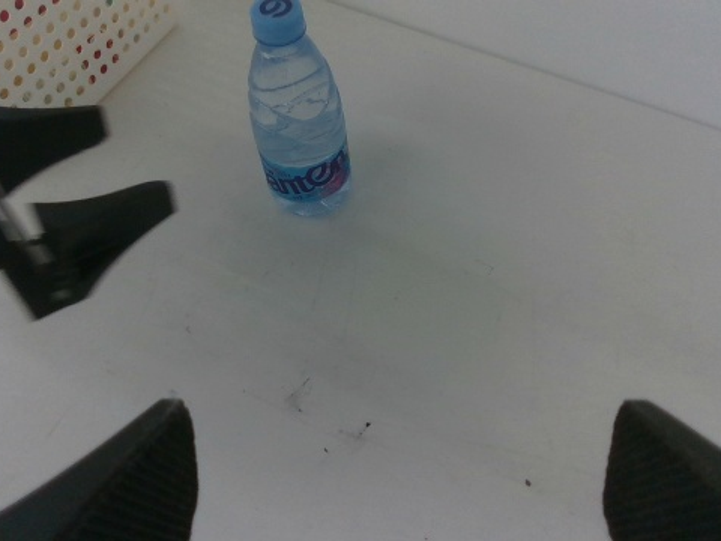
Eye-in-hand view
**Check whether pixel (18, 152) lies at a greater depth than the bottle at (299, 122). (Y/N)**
N

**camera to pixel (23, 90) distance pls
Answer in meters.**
0.521

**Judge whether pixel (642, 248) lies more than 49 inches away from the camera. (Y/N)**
N

